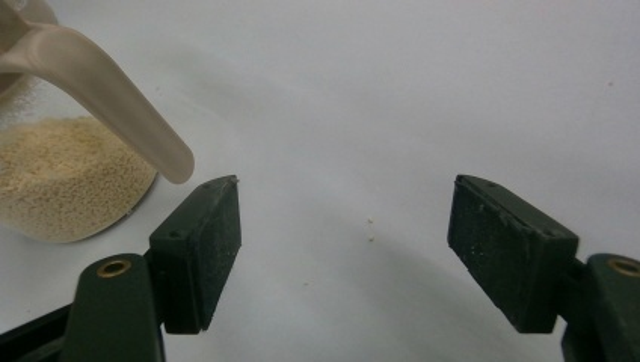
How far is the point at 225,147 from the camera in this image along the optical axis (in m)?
0.18

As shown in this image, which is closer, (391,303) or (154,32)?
(391,303)

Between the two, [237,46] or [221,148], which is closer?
[221,148]

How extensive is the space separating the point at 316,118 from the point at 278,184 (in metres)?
0.04

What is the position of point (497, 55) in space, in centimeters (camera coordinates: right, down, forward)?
(10.3, -7.2, 18.8)

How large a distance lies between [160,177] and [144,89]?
0.252 ft

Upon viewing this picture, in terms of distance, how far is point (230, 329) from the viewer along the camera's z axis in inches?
5.05

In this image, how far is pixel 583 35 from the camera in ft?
0.61

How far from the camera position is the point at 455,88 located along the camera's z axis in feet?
0.59

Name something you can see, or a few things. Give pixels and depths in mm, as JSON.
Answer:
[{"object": "jar", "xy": [61, 174], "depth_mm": 142}]

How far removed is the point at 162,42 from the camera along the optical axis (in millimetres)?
241

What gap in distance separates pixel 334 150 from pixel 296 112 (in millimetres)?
35

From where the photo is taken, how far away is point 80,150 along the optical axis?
0.15 meters

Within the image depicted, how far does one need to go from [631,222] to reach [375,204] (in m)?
0.10

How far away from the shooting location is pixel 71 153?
0.485 ft

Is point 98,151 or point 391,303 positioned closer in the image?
point 391,303

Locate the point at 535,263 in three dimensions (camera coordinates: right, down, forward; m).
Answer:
(0.044, 0.017, 0.066)

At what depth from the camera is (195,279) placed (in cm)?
6.7
